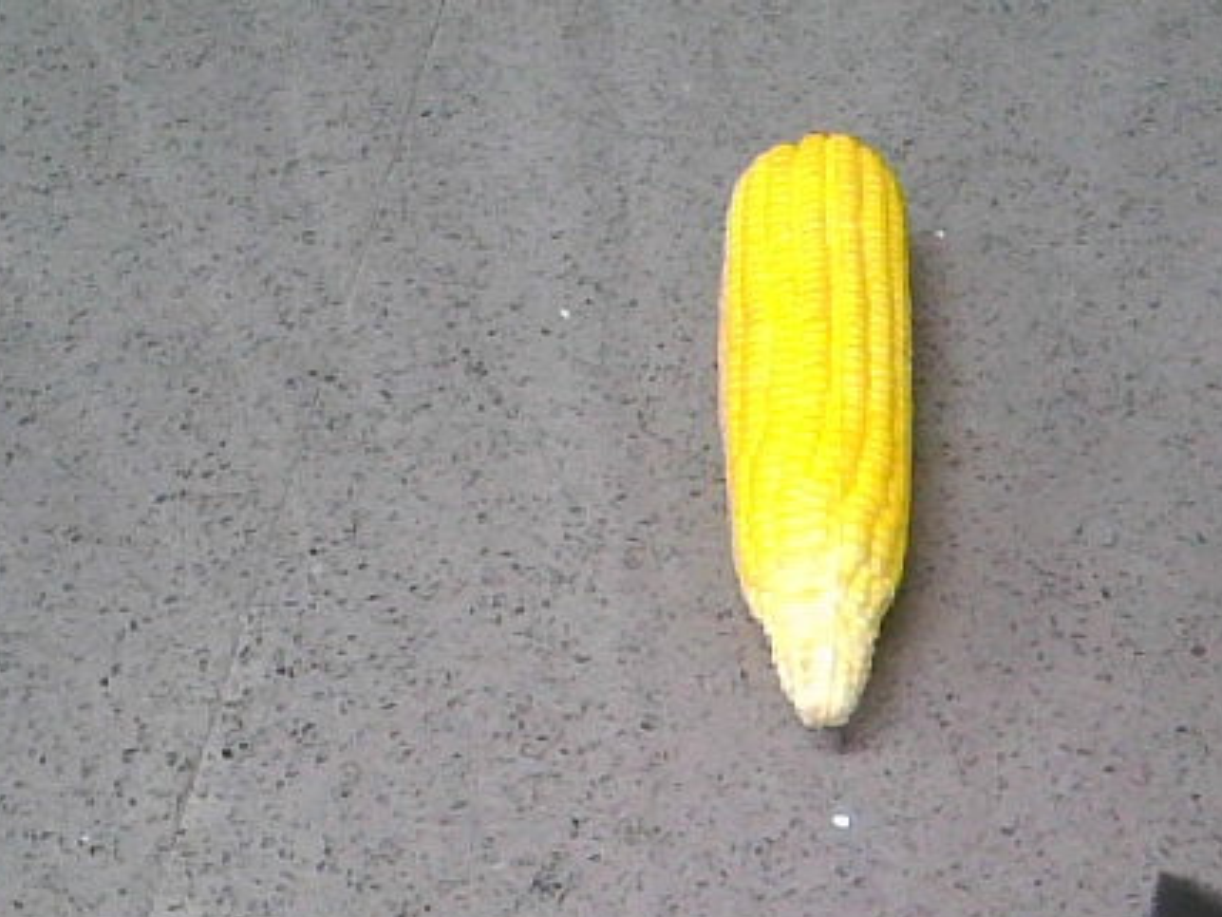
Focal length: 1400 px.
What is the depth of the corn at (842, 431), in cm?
33.9
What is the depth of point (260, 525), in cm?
36.6
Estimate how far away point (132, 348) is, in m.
0.402
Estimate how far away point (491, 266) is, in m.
0.427
